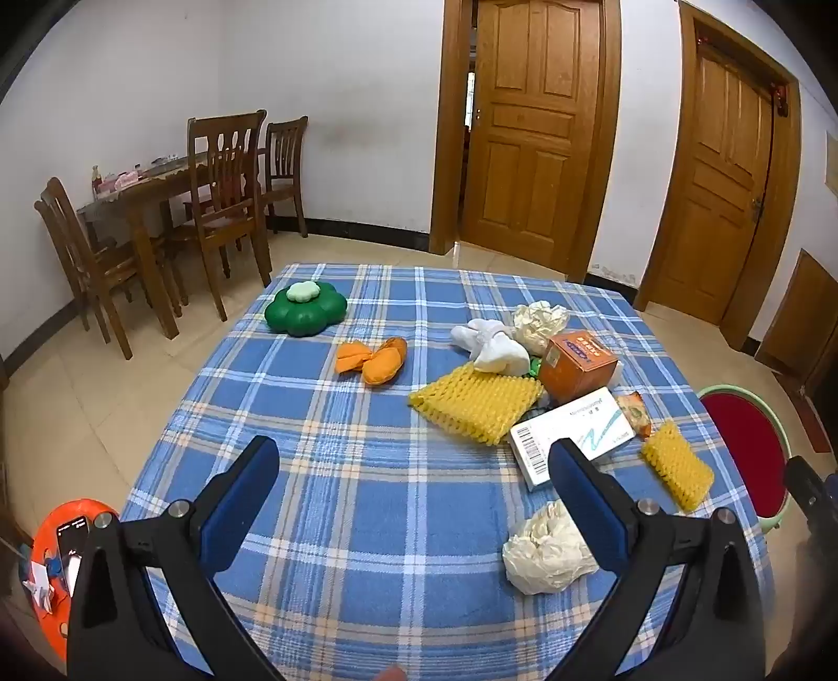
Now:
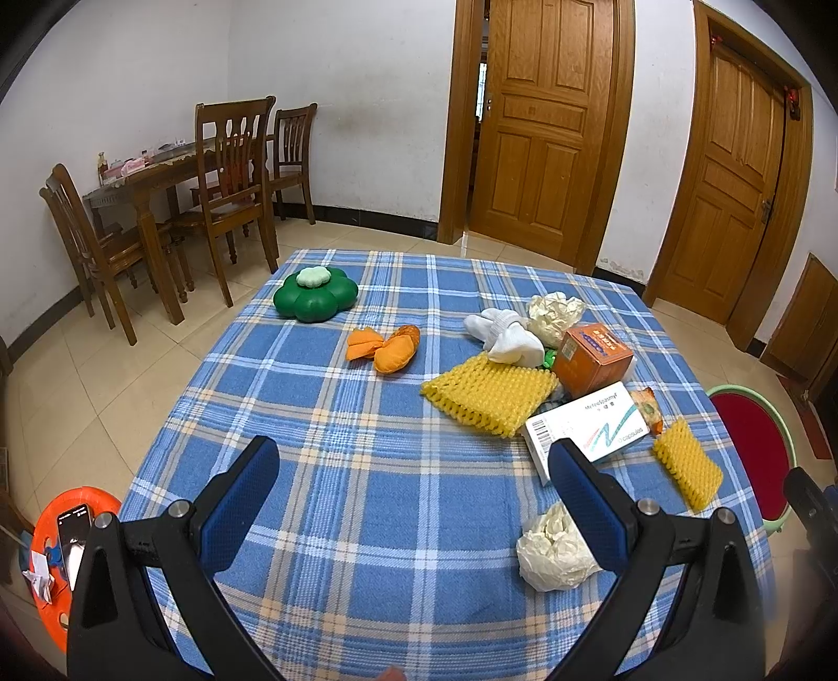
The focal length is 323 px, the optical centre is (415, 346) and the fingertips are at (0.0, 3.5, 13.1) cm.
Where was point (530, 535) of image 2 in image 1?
[515, 539]
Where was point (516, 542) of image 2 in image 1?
[502, 546]
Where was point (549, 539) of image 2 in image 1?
[534, 543]
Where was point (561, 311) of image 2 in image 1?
[546, 320]
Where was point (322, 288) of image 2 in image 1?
[312, 303]
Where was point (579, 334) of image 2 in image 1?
[563, 342]
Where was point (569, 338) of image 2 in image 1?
[553, 345]
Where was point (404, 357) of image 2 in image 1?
[391, 369]
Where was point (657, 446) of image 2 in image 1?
[645, 449]
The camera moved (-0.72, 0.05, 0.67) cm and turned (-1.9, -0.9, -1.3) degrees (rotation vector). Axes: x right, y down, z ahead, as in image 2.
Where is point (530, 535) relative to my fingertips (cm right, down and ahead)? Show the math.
Match in image 1: (515, 539)
Lens distortion: too large to triangulate
Depth by eye: about 15.0 cm
Right of the camera: about 6.5 cm
Down from the camera: about 10.6 cm
Offset = (right, down, depth) - fingertips = (6.5, 10.6, 15.0) - (0.0, 3.5, 13.1) = (6.5, 7.1, 1.9) cm
Between the fingers? no
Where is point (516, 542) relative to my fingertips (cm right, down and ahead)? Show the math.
Match in image 1: (502, 546)
Lens distortion: too large to triangulate
Depth by eye: about 15.5 cm
Right of the camera: about 5.9 cm
Down from the camera: about 11.3 cm
Offset = (right, down, depth) - fingertips = (5.9, 11.3, 15.5) - (0.0, 3.5, 13.1) = (5.9, 7.8, 2.4) cm
Between the fingers? no
